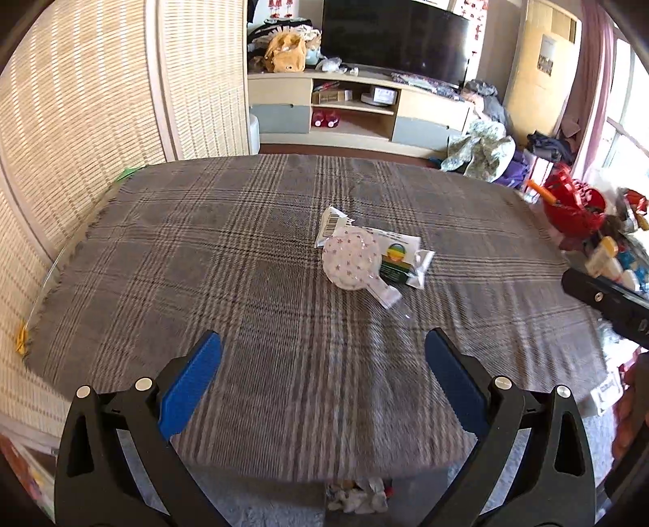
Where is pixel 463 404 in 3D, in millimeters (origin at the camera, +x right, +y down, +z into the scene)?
(49, 51, 68)

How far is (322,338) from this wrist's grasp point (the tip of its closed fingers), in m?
0.117

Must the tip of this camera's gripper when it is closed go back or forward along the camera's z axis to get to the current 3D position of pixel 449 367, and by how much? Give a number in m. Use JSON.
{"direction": "back", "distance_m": 0.048}

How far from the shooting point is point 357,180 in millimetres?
438

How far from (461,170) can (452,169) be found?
0.275 ft

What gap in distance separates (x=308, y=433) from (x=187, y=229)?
1.025 feet

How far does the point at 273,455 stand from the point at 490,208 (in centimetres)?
54.5

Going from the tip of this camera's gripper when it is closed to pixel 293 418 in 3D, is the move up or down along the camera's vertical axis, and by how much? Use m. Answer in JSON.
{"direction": "down", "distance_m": 0.102}

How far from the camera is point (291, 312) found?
0.841ft

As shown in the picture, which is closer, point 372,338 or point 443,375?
point 443,375

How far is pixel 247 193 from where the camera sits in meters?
0.394

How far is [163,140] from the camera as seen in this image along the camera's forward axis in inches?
20.52

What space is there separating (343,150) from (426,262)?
4.374 feet

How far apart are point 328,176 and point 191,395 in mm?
426

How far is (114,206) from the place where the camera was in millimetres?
364

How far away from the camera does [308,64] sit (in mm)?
1198

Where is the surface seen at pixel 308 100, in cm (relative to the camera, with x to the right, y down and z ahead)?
(-9.7, -93.0, 122.7)

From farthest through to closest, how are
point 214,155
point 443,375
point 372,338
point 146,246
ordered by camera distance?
point 214,155, point 146,246, point 372,338, point 443,375

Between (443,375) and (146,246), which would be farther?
(146,246)

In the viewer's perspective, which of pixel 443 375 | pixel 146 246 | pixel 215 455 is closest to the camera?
pixel 443 375

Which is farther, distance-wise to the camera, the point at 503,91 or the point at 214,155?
the point at 503,91

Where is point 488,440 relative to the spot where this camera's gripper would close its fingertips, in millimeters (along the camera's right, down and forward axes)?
(42, 11, -89)

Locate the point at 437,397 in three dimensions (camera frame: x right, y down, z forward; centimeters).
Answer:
(10.9, 13.3, 20.1)

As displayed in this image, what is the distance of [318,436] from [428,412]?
0.106m

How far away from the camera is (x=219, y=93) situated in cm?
67.2

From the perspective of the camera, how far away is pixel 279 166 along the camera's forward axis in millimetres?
459

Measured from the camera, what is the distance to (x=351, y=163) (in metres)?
0.479
